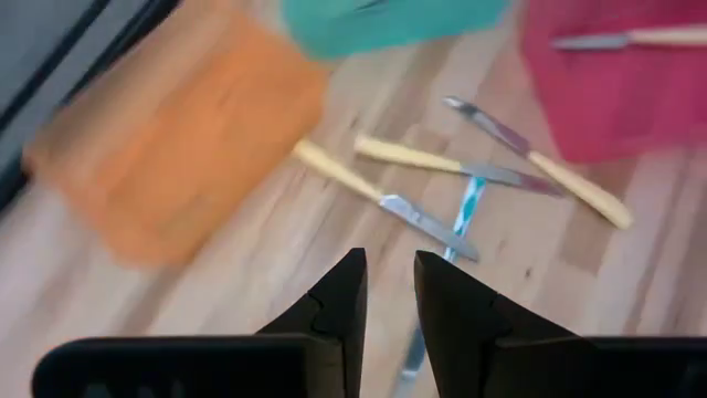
Tell me how far the end effector's fingertips are from the knife located at x=600, y=199. In mm, please. Just the number.
322

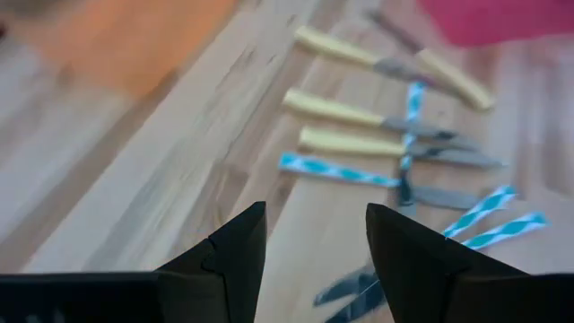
Tell me how far the end effector's fingertips are from the teal-and-white patterned handle located at x=495, y=201. In mm, please. Just the number.
264

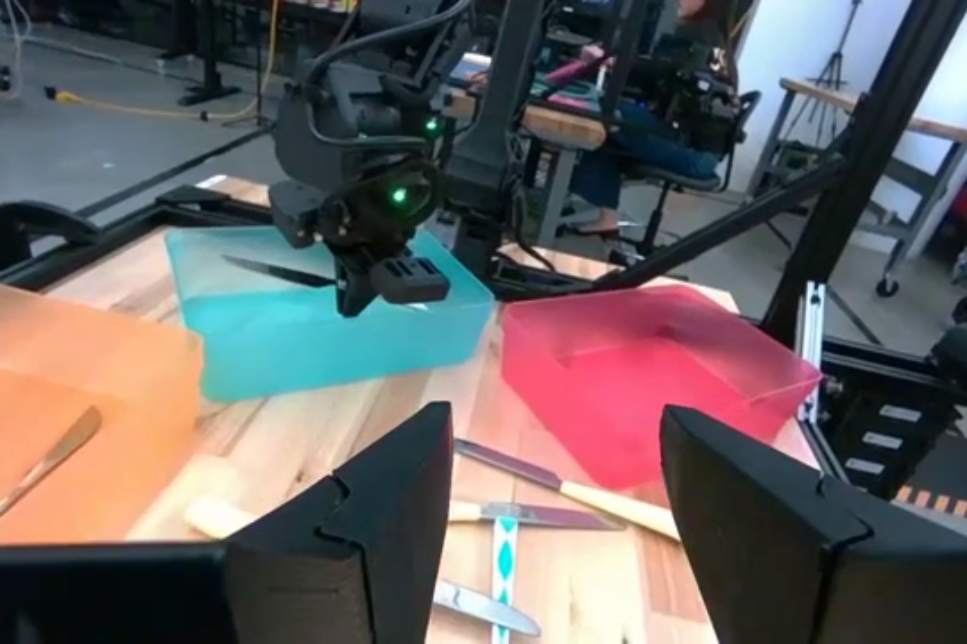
Tell me how far the end effector's fingertips are from the knife located at x=627, y=508. In mm, please. Just the number.
337

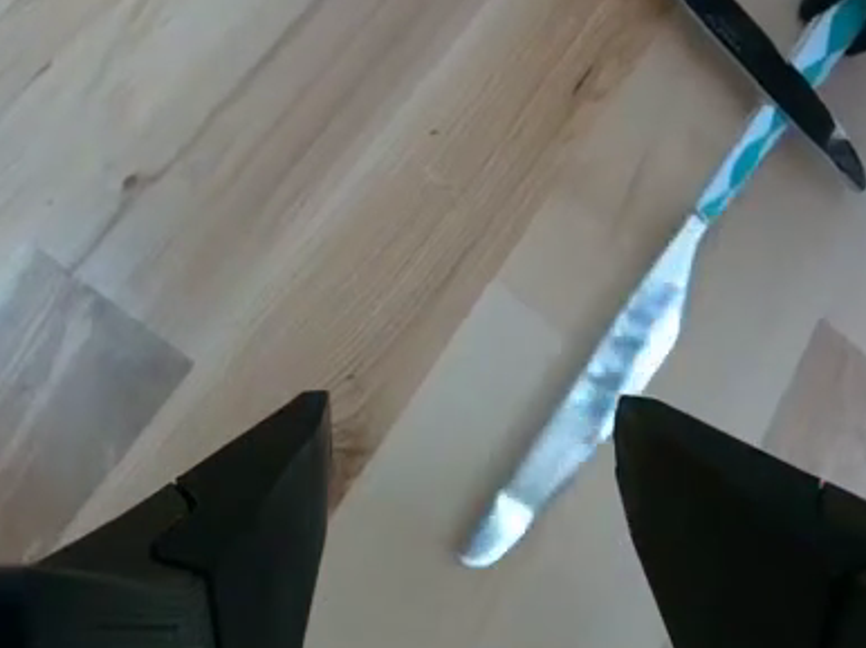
Tell me how far the end effector's fingertips are from the knife located at x=640, y=337. In mm, please. Just the number.
95

